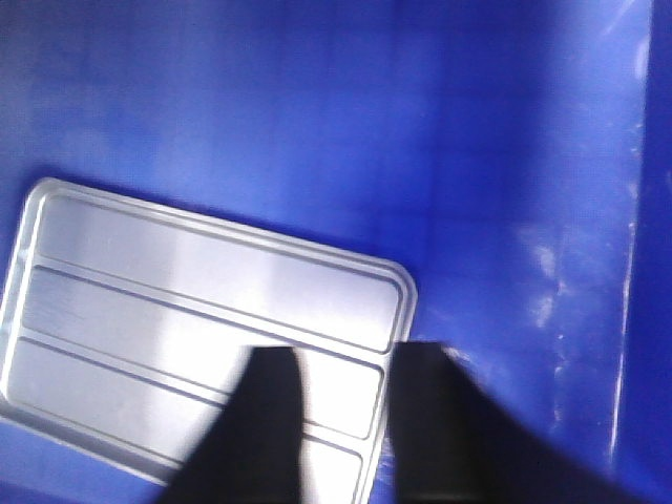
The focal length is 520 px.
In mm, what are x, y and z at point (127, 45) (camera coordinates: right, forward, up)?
(-120, 302, 109)

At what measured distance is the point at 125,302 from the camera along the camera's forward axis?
11.58 inches

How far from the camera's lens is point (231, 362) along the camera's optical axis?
0.27 meters

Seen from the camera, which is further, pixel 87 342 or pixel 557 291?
pixel 87 342

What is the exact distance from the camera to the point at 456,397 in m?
0.08

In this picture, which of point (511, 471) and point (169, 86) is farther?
point (169, 86)

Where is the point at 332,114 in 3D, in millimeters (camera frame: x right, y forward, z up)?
(-2, 271, 63)

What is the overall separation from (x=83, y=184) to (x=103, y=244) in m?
0.04

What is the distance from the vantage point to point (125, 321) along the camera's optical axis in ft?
0.96

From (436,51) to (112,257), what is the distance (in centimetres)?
20.9

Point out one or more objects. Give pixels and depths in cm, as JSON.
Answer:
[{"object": "tray", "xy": [201, 336], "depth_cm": 28.0}]

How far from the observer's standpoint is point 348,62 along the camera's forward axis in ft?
0.89

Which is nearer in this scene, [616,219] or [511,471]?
[511,471]

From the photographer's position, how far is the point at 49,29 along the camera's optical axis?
31.6 centimetres

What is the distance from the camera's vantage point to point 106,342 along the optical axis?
29.6 cm

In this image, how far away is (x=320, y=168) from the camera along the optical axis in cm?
27.1

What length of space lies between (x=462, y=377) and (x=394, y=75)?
0.666ft

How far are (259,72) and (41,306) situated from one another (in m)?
0.18
